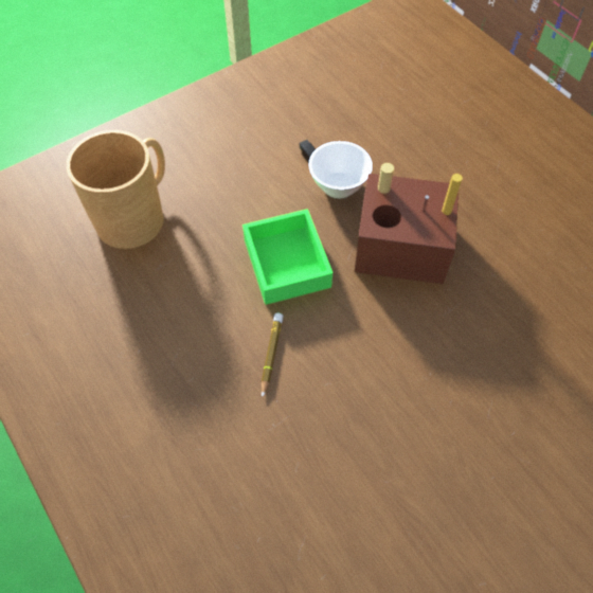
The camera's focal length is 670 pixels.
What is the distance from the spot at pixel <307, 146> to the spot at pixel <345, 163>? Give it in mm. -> 58
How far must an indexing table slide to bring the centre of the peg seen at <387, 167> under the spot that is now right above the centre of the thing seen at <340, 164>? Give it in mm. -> 83
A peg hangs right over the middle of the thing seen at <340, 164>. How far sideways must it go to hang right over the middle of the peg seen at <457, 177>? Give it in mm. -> 157
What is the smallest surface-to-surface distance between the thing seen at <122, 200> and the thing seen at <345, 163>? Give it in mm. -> 185
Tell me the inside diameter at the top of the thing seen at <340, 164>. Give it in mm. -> 76
